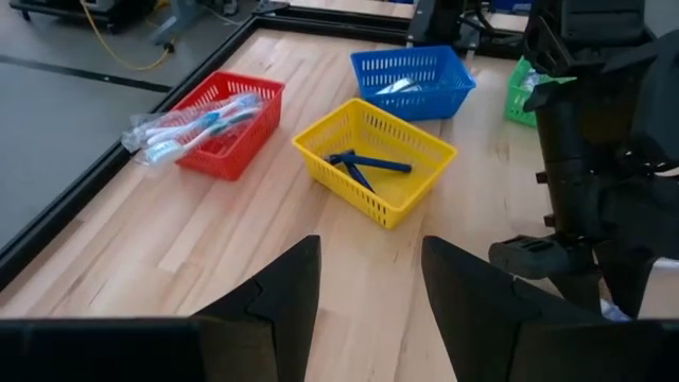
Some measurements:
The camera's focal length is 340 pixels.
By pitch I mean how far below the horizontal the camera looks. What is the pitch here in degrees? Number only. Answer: 50
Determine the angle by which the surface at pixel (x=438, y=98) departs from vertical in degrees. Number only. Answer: 8
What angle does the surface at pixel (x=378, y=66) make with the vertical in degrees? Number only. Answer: 15
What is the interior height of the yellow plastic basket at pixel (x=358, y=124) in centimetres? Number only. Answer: 5.5
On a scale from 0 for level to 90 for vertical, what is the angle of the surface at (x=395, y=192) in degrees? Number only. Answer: 0
